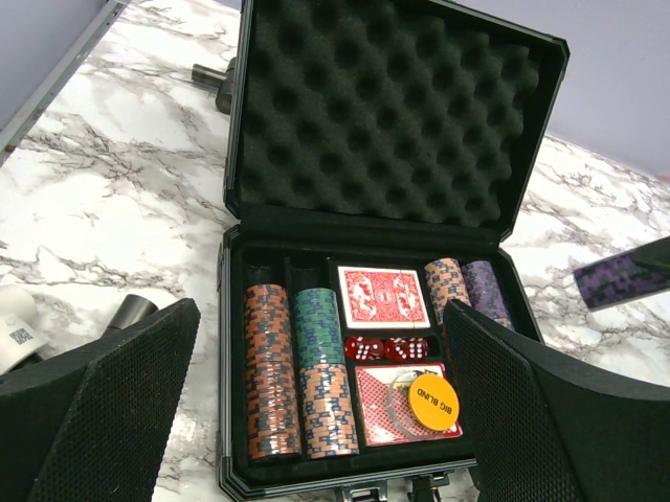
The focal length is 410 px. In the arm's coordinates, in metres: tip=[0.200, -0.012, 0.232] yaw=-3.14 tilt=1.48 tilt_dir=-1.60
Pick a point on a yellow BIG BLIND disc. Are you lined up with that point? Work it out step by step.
Yellow BIG BLIND disc: at (433, 400)
Where the gripper would land if lowered vertically: (242, 417)
Gap right in the image ≈ 0.159 m
Gap up in the image ≈ 0.028 m
Image right, in the arm's axes = (cos(yaw), sin(yaw)) = (cos(-3.14), sin(-3.14)) = (-1.000, -0.002)
Image up, in the arm's axes = (-sin(yaw), cos(yaw)) = (0.002, -1.000)
Move = gap right × image right + gap up × image up = 0.159 × (-1.000, -0.002) + 0.028 × (0.002, -1.000) = (-0.159, -0.028) m
Target = tip + move = (0.200, -0.012) + (-0.159, -0.028) = (0.041, -0.040) m
Distance to move = √((-0.159)² + (-0.028)²) = 0.161 m
Lined up (within 0.02 m)? 0.161 ≥ 0.02, so no
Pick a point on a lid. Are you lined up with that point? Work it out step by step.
Lid: at (380, 109)
Where the gripper would land if lowered vertically: (242, 417)
Gap right in the image ≈ 0.079 m
Gap up in the image ≈ 0.268 m
Image right, in the arm's axes = (cos(yaw), sin(yaw)) = (cos(-3.14), sin(-3.14)) = (-1.000, -0.002)
Image up, in the arm's axes = (-sin(yaw), cos(yaw)) = (0.002, -1.000)
Move = gap right × image right + gap up × image up = 0.079 × (-1.000, -0.002) + 0.268 × (0.002, -1.000) = (-0.078, -0.268) m
Target = tip + move = (0.200, -0.012) + (-0.078, -0.268) = (0.122, -0.280) m
Distance to move = √((-0.078)² + (-0.268)²) = 0.279 m
Lined up (within 0.02 m)? 0.279 ≥ 0.02, so no
